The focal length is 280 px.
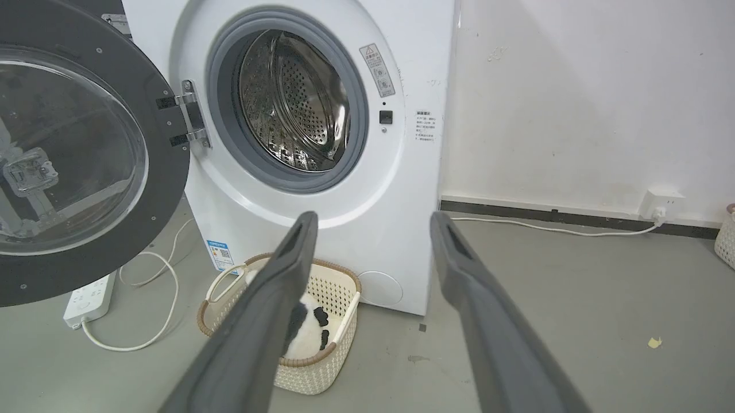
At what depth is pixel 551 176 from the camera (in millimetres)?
947

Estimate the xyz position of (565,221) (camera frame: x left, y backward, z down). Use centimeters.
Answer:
(-71.6, -99.9, 6.8)

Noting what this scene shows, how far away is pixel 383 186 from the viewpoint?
0.53m

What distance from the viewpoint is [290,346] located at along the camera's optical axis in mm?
535

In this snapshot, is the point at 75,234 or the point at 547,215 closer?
the point at 75,234

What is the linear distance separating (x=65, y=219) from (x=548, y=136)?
115.8 centimetres

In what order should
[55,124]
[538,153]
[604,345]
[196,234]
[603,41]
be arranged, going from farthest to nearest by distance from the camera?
1. [196,234]
2. [538,153]
3. [603,41]
4. [604,345]
5. [55,124]

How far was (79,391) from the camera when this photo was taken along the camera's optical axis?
1.817 feet

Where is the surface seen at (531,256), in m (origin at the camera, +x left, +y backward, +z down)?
(-0.514, -0.871, 0.168)

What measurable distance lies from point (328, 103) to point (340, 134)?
0.329 ft

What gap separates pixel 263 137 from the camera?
2.276ft

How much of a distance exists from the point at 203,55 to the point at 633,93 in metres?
1.09

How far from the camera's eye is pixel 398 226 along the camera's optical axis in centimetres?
55.3

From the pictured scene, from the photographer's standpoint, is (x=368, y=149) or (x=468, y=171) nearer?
(x=368, y=149)

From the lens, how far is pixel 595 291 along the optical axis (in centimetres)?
73.7

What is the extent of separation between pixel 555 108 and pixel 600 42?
0.19 metres

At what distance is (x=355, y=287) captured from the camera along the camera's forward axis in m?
0.61

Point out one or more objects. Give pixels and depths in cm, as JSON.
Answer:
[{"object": "door", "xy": [69, 149], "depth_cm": 39.2}]
